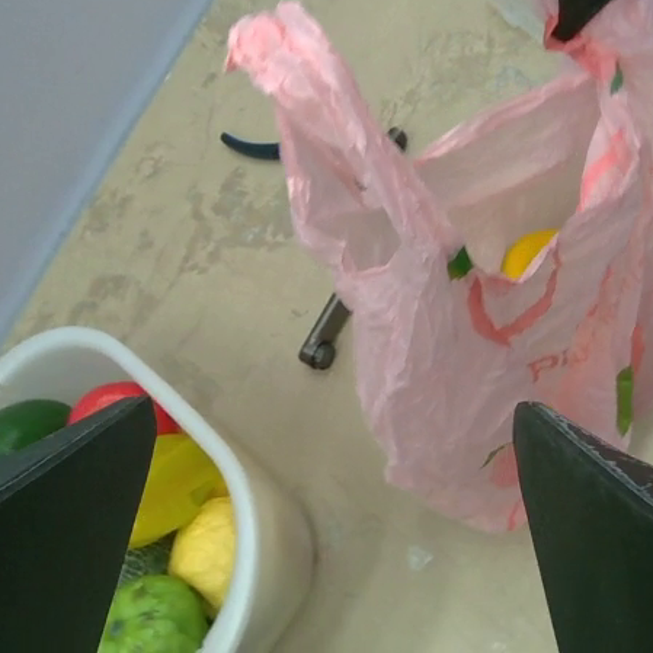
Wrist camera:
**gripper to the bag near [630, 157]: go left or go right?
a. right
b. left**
a.

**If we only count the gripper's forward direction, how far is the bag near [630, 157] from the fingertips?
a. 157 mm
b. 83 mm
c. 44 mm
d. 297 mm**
a.

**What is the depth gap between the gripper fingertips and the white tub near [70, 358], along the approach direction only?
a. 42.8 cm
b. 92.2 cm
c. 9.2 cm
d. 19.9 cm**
d.

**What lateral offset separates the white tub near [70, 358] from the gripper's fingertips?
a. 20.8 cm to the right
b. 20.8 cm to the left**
b.

